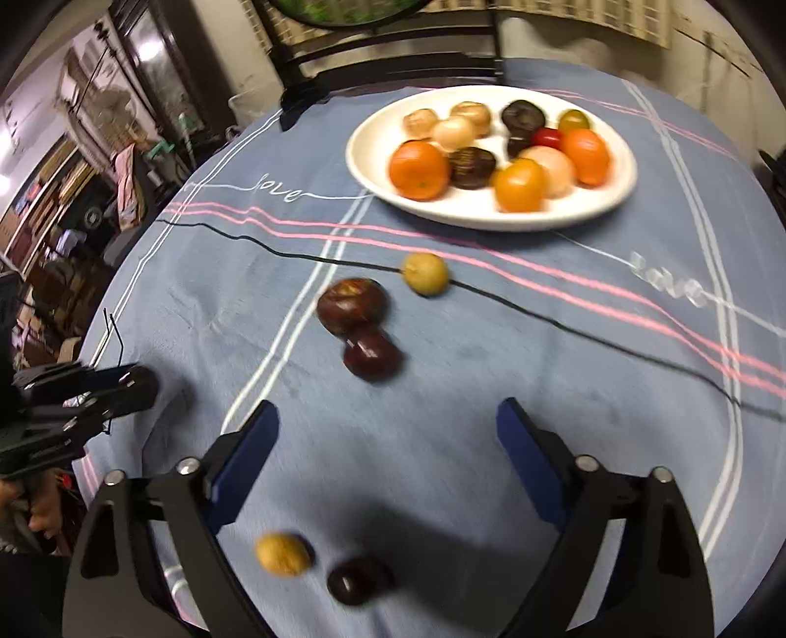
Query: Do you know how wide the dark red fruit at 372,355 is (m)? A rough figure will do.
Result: Maybe 0.03 metres.
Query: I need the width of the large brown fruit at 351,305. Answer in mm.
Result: 43 millimetres, roughly.
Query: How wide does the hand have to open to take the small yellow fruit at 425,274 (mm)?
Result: Close to 28 millimetres.
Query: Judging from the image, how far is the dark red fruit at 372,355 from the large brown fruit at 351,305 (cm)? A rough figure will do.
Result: Looks like 3 centimetres.
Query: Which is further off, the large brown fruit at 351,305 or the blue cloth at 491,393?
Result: I'd go with the large brown fruit.
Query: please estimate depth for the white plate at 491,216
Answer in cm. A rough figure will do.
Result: Looks like 16 centimetres.
